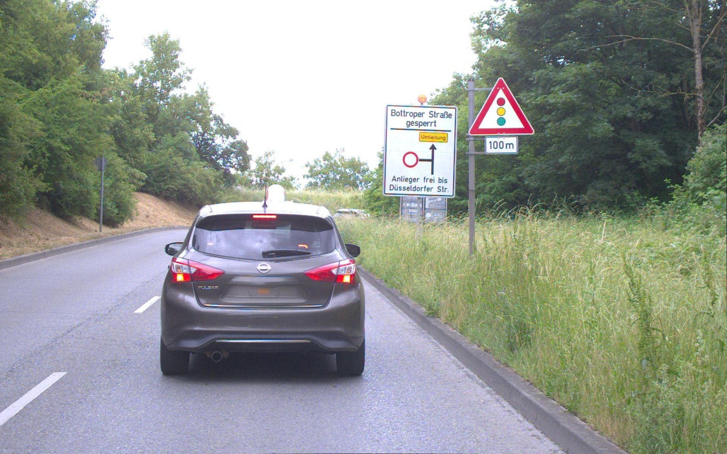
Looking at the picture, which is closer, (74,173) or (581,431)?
(581,431)

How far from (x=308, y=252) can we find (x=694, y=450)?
16.4ft

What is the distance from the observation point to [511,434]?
8.76 m

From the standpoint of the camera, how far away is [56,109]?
131ft

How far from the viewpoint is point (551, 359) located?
9832mm

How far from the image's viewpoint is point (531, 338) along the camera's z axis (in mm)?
10873

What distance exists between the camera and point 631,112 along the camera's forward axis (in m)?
35.3

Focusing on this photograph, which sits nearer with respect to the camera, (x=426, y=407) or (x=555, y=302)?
(x=426, y=407)

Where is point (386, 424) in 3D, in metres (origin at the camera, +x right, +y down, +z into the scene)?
(0.18, 1.42, 9.16)

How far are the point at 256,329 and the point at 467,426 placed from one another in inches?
89.5

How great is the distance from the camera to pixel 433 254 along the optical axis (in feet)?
70.1

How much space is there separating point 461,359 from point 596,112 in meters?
22.8

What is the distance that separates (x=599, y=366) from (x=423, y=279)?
34.1 ft

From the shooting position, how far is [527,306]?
11.3 metres

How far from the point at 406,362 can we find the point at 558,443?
4313 millimetres

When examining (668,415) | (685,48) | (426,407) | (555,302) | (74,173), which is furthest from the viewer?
(74,173)

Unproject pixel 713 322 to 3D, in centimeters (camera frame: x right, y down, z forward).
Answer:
(193, 55, 711)

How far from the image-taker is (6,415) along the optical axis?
9.18 m

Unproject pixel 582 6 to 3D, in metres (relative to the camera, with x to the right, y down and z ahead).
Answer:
(6.48, -6.28, 37.89)

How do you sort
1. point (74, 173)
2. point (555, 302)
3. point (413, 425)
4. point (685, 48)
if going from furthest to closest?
point (74, 173)
point (685, 48)
point (555, 302)
point (413, 425)

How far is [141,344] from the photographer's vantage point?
13.9 meters

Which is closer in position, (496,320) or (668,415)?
(668,415)

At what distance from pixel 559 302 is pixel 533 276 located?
1.00m
